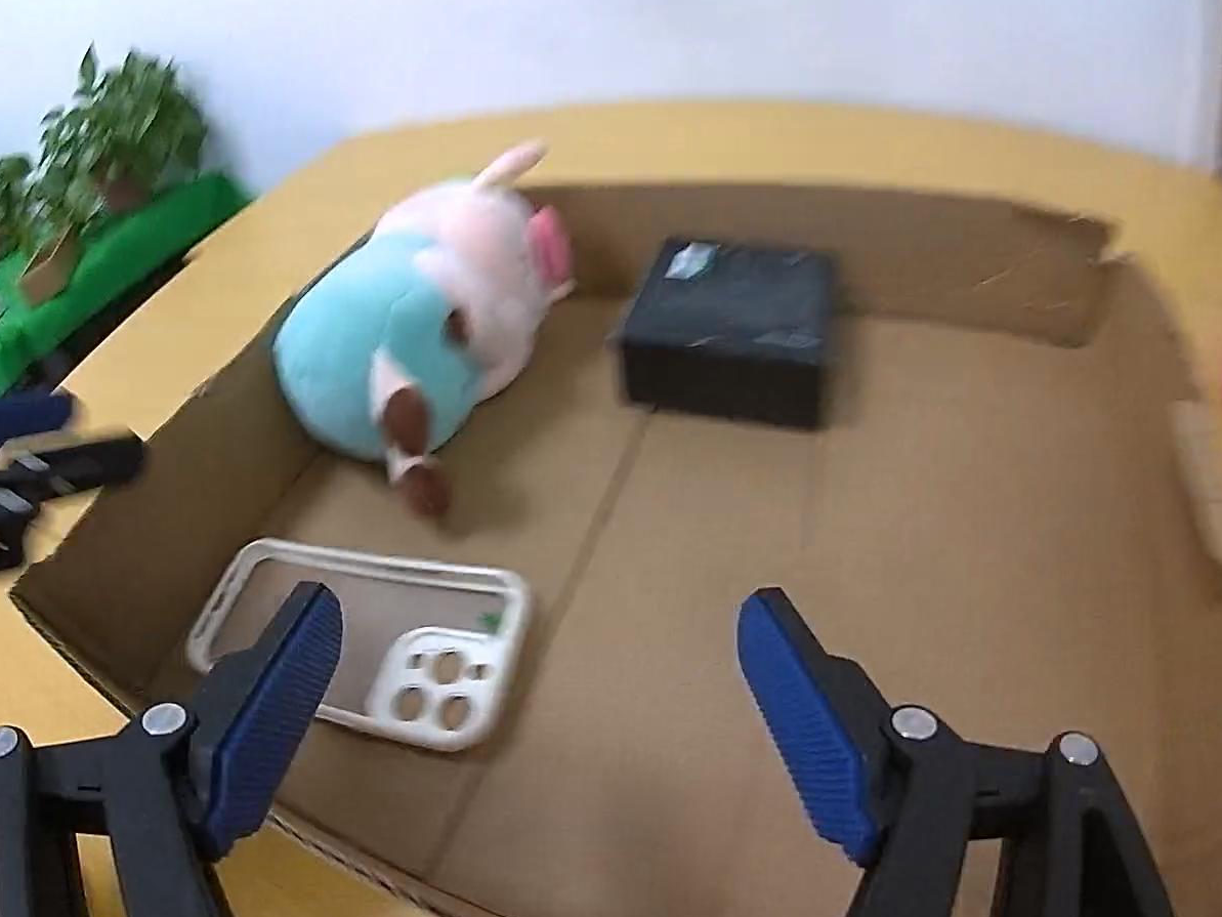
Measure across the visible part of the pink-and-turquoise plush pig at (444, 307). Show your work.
Physical span ~ 10.6 cm
Edges: (350, 252), (530, 358)
Apparent span = sqrt((530 - 350)**2 + (358 - 252)**2) = 209 px
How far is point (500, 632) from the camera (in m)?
0.232
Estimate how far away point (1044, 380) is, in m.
0.256
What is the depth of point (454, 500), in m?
0.291
